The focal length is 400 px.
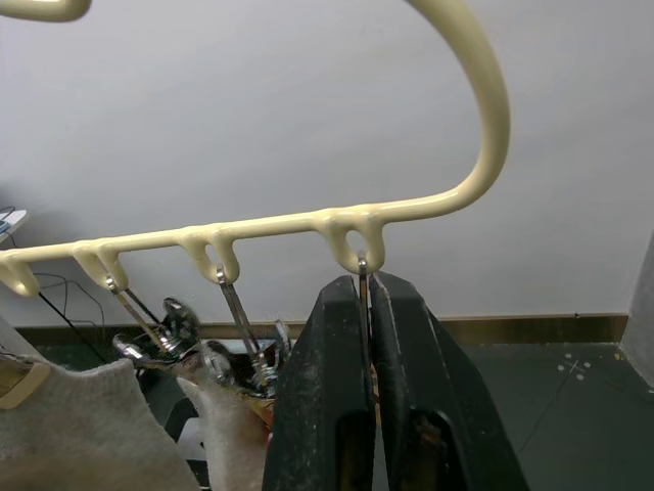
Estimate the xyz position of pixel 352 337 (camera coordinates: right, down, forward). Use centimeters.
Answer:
(0.4, 1.7, 7.1)

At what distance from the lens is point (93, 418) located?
0.163 metres

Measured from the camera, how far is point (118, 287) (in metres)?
0.134

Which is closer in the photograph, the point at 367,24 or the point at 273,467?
the point at 273,467

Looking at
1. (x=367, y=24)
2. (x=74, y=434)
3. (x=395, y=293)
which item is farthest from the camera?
(x=367, y=24)

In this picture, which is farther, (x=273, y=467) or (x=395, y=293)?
(x=395, y=293)

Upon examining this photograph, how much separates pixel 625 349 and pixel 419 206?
112.3 centimetres

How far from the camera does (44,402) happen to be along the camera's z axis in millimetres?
151

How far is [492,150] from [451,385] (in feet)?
0.162

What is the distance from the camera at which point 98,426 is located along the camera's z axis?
0.542ft

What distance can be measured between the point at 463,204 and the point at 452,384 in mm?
49

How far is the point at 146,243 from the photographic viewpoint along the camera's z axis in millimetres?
136

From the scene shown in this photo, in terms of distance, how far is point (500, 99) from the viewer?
0.074 meters

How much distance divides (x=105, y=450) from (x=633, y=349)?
1.109 meters

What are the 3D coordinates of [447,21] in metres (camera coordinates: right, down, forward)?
(0.022, -0.040, 0.073)

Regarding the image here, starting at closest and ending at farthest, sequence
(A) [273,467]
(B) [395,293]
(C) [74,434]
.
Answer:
(A) [273,467]
(B) [395,293]
(C) [74,434]

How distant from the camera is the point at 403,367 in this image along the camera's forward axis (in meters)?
0.065

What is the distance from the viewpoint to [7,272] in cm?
14.2

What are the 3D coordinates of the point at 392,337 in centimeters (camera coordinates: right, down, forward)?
(1.2, 1.7, 7.2)

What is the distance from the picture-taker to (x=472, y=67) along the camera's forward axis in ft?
0.248

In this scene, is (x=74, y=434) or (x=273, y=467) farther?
(x=74, y=434)

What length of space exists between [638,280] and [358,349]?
1.020m

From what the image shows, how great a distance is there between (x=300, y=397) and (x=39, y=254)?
126 millimetres
